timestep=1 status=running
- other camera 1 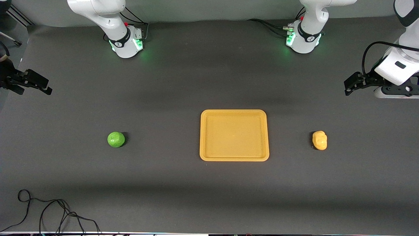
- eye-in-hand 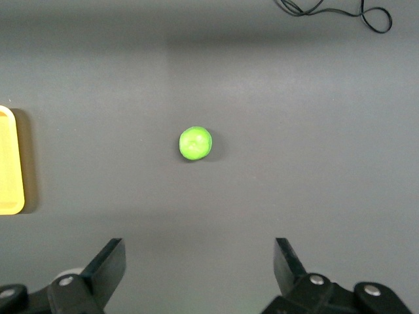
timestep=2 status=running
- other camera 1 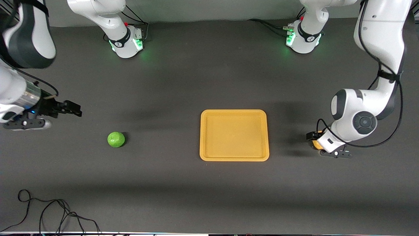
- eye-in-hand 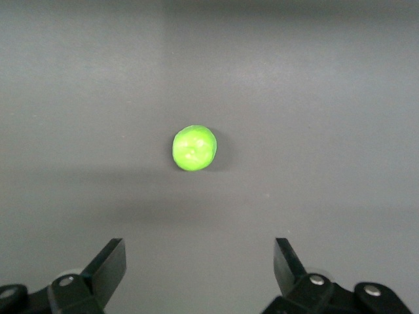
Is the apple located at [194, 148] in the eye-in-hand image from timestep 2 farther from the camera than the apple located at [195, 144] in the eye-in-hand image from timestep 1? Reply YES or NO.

NO

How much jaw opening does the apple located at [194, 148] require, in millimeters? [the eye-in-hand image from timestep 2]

72

